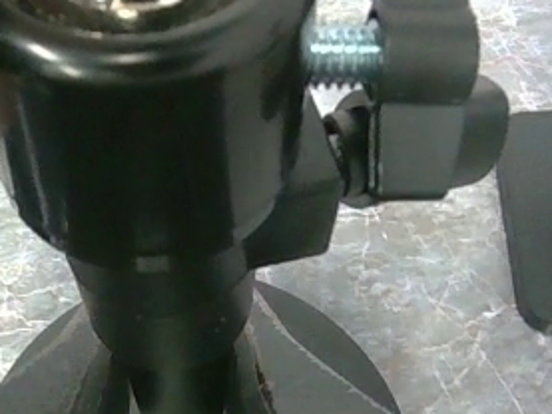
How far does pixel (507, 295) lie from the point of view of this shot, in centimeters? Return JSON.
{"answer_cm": 23.0}
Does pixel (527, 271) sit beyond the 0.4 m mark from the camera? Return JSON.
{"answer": false}
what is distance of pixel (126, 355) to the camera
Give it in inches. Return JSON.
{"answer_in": 4.0}
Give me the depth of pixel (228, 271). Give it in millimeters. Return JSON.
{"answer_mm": 92}
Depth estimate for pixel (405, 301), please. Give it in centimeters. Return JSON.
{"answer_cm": 23.1}
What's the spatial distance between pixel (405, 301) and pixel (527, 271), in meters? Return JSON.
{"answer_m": 0.034}
